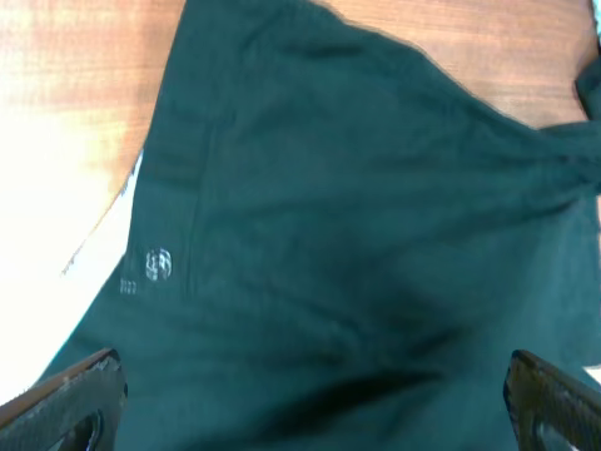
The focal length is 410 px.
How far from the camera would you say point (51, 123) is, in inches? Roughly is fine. approx. 10 in
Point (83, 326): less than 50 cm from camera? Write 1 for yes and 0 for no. 1
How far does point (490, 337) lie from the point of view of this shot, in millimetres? approx. 354 mm
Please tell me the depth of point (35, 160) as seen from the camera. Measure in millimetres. approx. 246 mm
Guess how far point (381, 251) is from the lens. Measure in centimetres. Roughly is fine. approx. 33 cm
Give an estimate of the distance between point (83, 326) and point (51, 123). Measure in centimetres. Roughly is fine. approx. 12 cm
